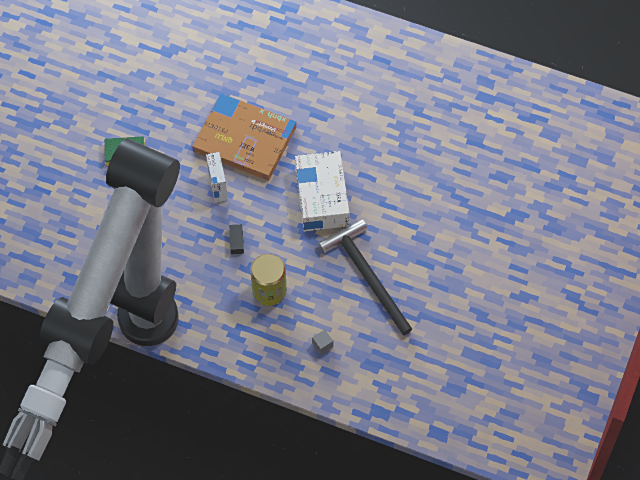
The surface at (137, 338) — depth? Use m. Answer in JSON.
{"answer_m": 3.70}
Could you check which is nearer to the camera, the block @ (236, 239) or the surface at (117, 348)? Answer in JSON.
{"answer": "block @ (236, 239)"}
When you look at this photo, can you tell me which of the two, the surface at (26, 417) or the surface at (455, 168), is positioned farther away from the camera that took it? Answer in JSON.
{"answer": "surface at (455, 168)"}
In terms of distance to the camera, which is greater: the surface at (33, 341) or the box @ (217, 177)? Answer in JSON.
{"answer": "surface at (33, 341)"}
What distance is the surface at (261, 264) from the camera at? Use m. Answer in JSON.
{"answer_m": 3.69}
